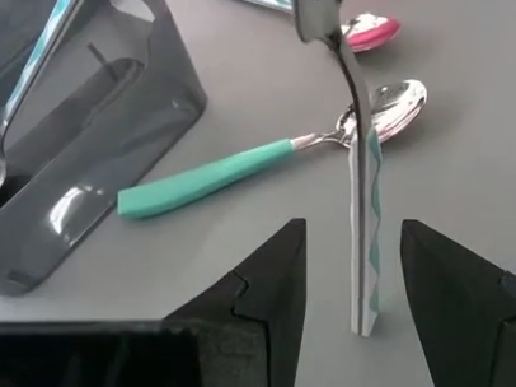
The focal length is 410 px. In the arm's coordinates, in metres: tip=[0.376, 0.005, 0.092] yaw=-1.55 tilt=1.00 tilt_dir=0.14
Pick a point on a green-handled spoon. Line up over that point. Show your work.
Green-handled spoon: pixel (165, 194)
Where the gripper would land: (378, 332)
Offset right in the image ≈ -0.117 m
Offset up in the image ≈ 0.079 m
Image right, in the arm's axes = (cos(yaw), sin(yaw)) = (cos(-1.55), sin(-1.55)) = (0.021, -1.000)
Image up, in the arm's axes = (-sin(yaw), cos(yaw)) = (1.000, 0.021)
Move = offset right · image right + offset up · image up = -0.117 · (0.021, -1.000) + 0.079 · (1.000, 0.021) = (0.077, 0.119) m
New position = tip + move = (0.376, 0.005) + (0.077, 0.119) = (0.453, 0.124) m
Distance to move = √(0.077² + 0.119²) = 0.142 m
Lined up before moving (within 0.02 m)? 0.142 ≥ 0.02, so no
